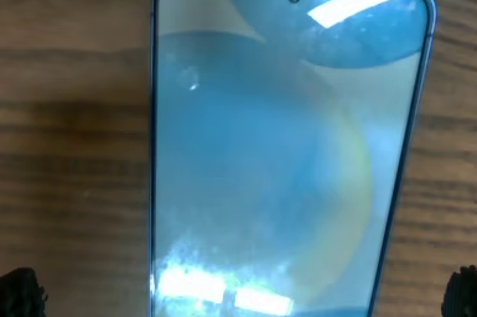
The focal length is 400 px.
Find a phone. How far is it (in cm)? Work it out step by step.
Pixel: (291, 51)
Edge pixels: (151, 170), (401, 172)
Span in pixels = √((401 - 151)² + (172 - 170)²) = 250 px
Physical span ≈ 7.4 cm
Distance = focal length × physical span / span in pixels = 400 × 7.4 / 250 = 11.8 cm
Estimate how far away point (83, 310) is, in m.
0.14
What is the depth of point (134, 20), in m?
0.12
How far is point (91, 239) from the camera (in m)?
0.14
